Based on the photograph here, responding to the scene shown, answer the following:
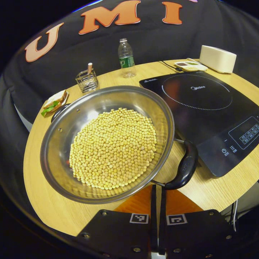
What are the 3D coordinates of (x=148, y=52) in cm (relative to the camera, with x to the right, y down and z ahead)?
(8.1, -54.2, 54.3)

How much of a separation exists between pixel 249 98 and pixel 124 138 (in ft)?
1.452

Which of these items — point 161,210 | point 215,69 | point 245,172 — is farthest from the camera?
point 215,69

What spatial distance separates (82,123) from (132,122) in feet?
0.422

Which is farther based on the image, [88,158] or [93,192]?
[88,158]

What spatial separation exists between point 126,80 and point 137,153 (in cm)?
37.9

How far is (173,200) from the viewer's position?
85mm

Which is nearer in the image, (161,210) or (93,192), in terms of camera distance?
(161,210)

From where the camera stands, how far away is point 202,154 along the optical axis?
0.454 feet

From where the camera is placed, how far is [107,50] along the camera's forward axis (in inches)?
19.45

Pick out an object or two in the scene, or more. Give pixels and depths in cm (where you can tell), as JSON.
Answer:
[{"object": "black induction cooktop", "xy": [208, 108], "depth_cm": 18.7}, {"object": "white box", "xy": [218, 58], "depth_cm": 30.5}, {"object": "steel pot", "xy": [79, 108], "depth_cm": 26.4}, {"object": "water bottle", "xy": [126, 57]}, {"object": "small divided dish", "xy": [190, 65], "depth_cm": 41.0}, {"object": "wire holder", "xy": [87, 81]}]

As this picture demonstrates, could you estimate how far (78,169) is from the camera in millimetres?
198

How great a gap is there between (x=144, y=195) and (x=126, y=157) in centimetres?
9.8

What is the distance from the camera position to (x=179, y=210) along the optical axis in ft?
0.212

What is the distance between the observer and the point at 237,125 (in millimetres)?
143

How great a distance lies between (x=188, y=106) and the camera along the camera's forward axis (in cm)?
20.2

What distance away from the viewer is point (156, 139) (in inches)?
7.64

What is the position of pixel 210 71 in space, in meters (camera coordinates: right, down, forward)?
(0.361, -0.325, 0.375)
